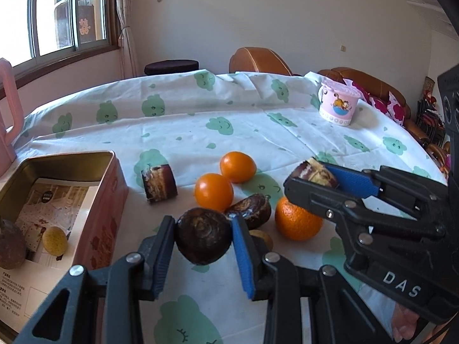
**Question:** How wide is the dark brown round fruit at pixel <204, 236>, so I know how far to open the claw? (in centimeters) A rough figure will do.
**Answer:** 4 centimeters

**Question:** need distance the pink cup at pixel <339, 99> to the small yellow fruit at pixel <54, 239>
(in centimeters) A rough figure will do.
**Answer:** 51 centimeters

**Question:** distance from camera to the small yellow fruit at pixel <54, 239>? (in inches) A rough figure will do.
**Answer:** 5 inches

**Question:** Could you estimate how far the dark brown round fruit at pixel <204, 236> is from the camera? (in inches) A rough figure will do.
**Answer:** 4 inches

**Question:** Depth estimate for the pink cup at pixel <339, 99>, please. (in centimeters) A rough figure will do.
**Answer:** 32 centimeters

